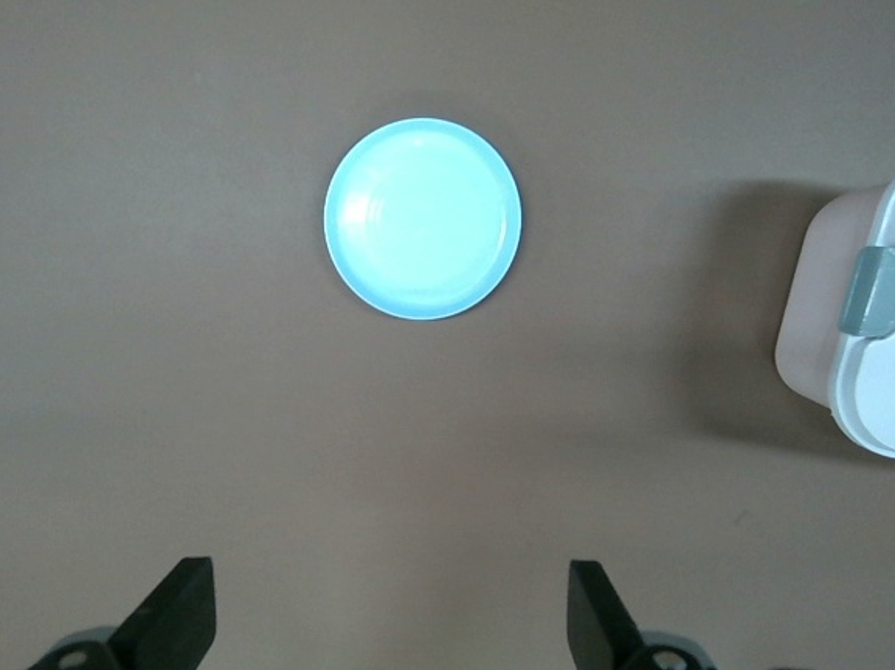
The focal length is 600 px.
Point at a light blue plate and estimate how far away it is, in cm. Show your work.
Position in the image: (421, 211)
Endpoints: (422, 118), (422, 318)
Size in the image = 318 - 118 = 200 px
True size ≈ 18.5 cm
Distance = focal length · true size / size in the image = 600 · 18.5 / 200 = 55.5 cm
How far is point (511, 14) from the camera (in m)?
0.548
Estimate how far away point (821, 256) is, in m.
0.525
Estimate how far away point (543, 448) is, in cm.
61.9
